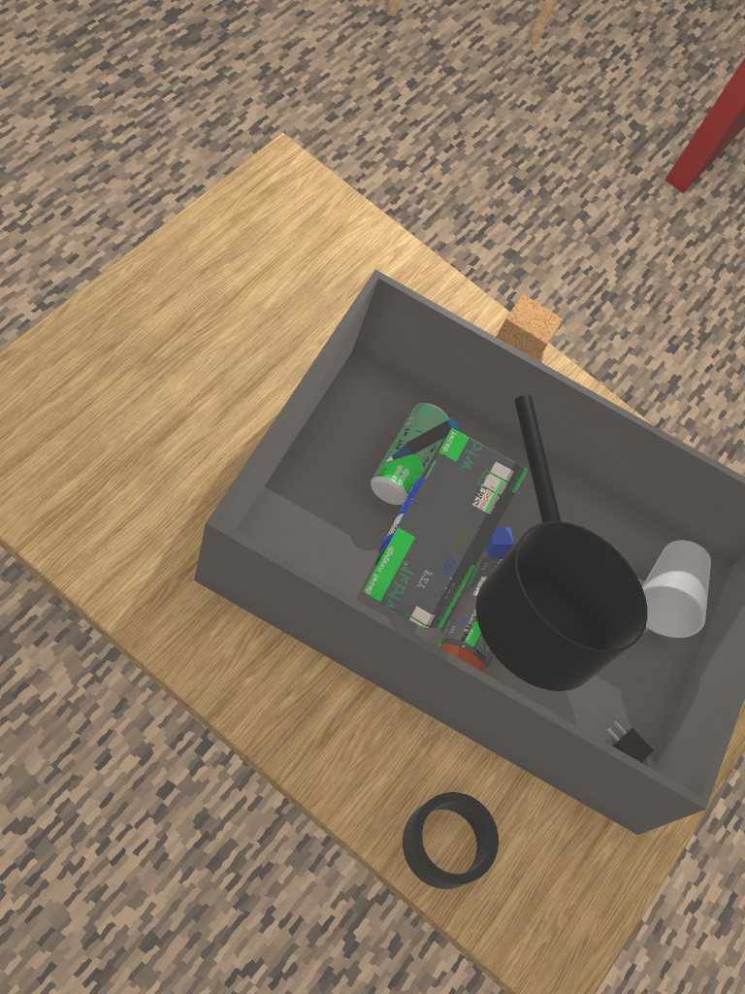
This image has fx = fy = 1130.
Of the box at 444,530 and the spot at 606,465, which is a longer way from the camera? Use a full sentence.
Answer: Between the box at 444,530 and the spot at 606,465, the greater distance from the camera belongs to the spot at 606,465.
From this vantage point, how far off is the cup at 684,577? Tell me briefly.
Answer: The camera is separated from the cup at 684,577 by 1.37m.
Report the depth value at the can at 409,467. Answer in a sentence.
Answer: The distance from the camera to the can at 409,467 comes out to 1.40m.
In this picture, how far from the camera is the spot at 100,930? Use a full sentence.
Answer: Relative to the camera, the spot at 100,930 sits at a depth of 1.85m.
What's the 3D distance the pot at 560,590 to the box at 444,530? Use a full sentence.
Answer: The box at 444,530 lies at a distance from the pot at 560,590 of about 0.23m.
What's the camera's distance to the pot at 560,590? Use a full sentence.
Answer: The estimated depth of the pot at 560,590 from the camera is 1.36m.
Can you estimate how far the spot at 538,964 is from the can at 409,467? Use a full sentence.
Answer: The actual distance between the can at 409,467 and the spot at 538,964 is close to 0.59m.
